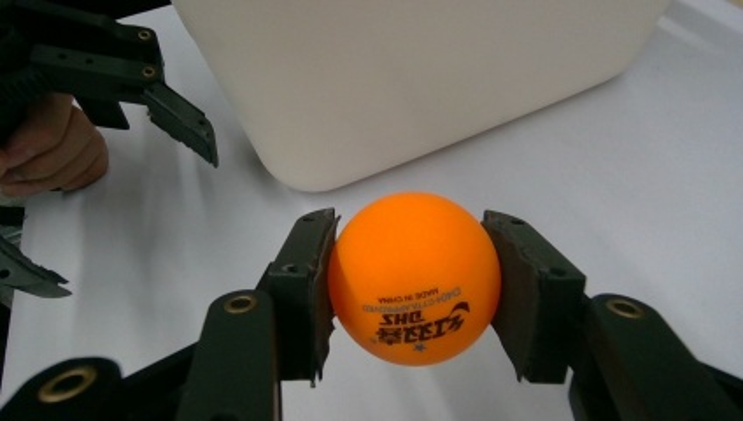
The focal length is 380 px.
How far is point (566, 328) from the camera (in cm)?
6.5
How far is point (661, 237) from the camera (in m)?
0.18
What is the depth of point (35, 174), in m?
0.20
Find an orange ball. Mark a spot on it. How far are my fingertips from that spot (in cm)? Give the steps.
Where the fingertips would meet: pixel (401, 232), depth ~ 11.2 cm
Orange ball: pixel (414, 271), depth ~ 6.6 cm
Forward = object depth - fingertip depth = 6.6 - 11.2 = -4.6 cm
Right of the fingertips ~ -0.1 cm
Down from the fingertips ~ 0.4 cm
Straight-line distance = sqrt(forward**2 + right**2 + down**2) = sqrt((-4.6)**2 + (-0.1)**2 + 0.4**2) = 4.6 cm
